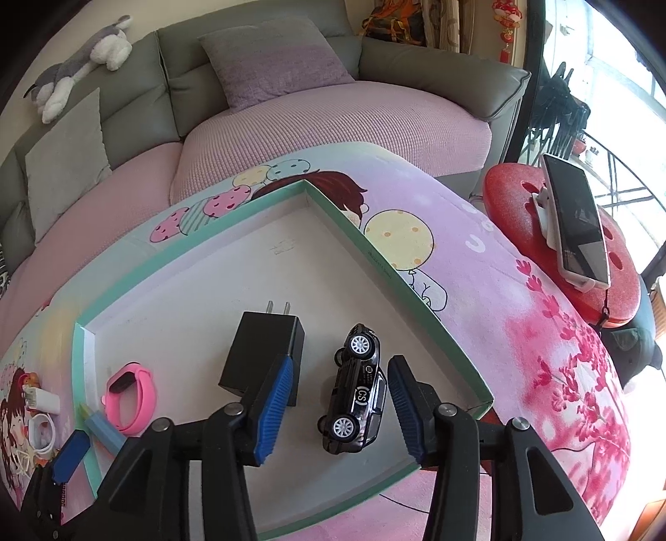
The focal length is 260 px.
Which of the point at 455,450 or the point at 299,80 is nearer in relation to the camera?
the point at 455,450

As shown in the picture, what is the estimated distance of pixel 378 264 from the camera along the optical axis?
0.174m

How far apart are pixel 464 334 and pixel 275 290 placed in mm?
142

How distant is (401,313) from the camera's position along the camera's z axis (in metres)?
0.171

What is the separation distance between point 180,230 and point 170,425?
0.258m

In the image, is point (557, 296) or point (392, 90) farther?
point (392, 90)

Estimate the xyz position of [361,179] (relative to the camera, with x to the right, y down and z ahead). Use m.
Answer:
(0.026, -0.127, 0.263)

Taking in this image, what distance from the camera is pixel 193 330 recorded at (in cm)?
18.0

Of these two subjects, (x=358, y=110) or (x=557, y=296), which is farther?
(x=358, y=110)

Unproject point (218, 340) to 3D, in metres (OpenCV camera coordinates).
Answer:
(-0.089, 0.034, 0.174)

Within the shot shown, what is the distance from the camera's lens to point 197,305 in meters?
0.192

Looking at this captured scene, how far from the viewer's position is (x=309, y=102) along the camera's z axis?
0.487 m

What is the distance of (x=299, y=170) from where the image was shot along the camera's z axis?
287 mm

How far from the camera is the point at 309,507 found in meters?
0.113

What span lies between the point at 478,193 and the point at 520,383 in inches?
29.85

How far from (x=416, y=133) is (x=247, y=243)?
1.447 ft

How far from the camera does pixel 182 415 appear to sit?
14.4 centimetres

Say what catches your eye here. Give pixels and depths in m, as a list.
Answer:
- black charger (260, 352): 0.138 m
- black toy car (354, 389): 0.121 m
